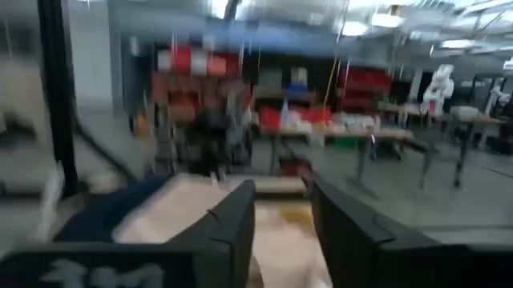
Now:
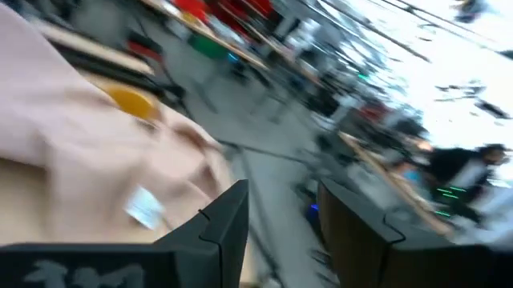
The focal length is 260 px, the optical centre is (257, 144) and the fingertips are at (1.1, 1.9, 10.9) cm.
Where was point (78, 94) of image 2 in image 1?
[262, 223]
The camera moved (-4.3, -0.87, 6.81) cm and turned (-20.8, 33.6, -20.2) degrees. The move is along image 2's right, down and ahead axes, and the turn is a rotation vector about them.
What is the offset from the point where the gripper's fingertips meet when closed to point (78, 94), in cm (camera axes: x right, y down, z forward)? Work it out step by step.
Match in image 1: (262, 223)
Lens distortion: small
With the camera's turn undone = (262, 223) rotated by (20.8, -33.6, 20.2) degrees = (80, 97)
Disparity in y = 97 - 94 = 3 px, too small to triangulate
Estimated depth ~ 24.6 cm
Right of the camera ~ -17.1 cm
Down from the camera ~ -4.8 cm
From the fingertips = (right, down, depth) - fingertips = (-17.1, -4.8, 24.6) - (1.1, 1.9, 10.9) = (-18.2, -6.7, 13.7) cm
Between the fingers? no
